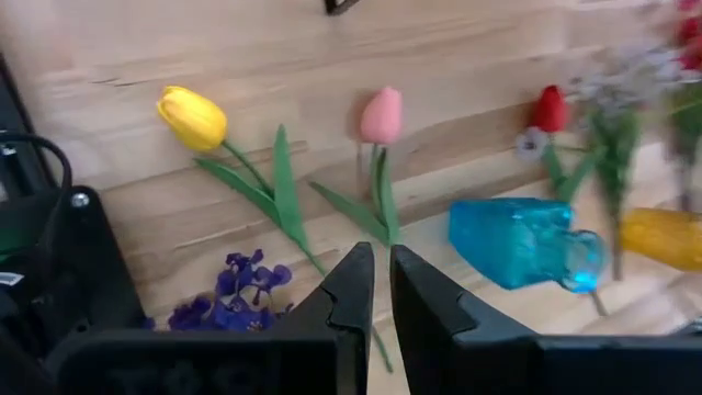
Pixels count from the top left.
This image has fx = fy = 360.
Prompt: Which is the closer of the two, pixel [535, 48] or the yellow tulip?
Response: the yellow tulip

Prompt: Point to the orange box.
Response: orange box not found

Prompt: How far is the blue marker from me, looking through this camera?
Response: not in this picture

